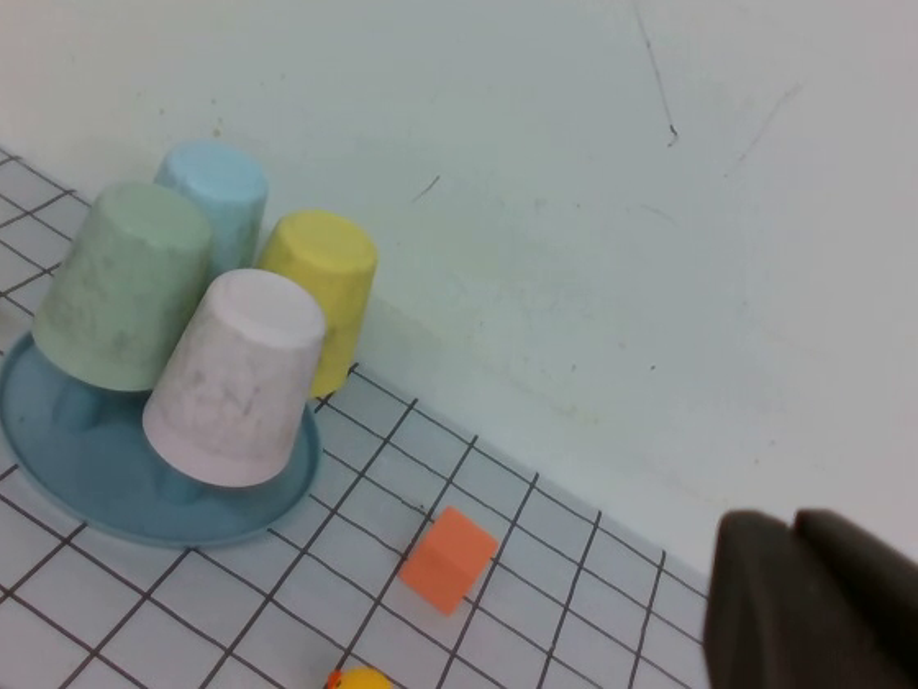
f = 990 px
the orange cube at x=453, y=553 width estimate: 31 mm
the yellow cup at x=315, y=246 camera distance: 450 mm
